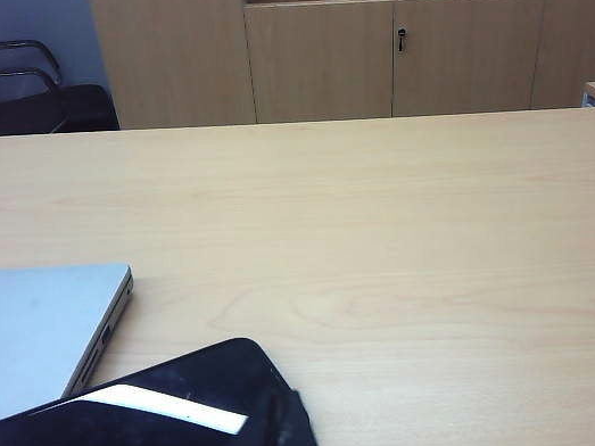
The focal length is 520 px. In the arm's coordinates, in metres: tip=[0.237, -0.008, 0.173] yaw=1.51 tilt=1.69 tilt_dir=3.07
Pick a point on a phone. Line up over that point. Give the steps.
Phone: at (132, 422)
Going straight down, the gripper lands: below the picture
Error right in the picture ≈ -0.094 m
Error up in the picture ≈ 0.114 m
Picture right, in the arm's axes = (cos(yaw), sin(yaw)) = (cos(1.51), sin(1.51)) = (0.061, 0.998)
Picture up, in the arm's axes = (-sin(yaw), cos(yaw)) = (-0.998, 0.061)
Move = error right × picture right + error up × picture up = -0.094 × (0.061, 0.998) + 0.114 × (-0.998, 0.061) = (-0.120, -0.087) m
Target = tip + move = (0.237, -0.008) + (-0.120, -0.087) = (0.117, -0.095) m
Distance to move = √((-0.120)² + (-0.087)²) = 0.148 m
Already lined up (within 0.02 m)? 0.148 ≥ 0.02, so no
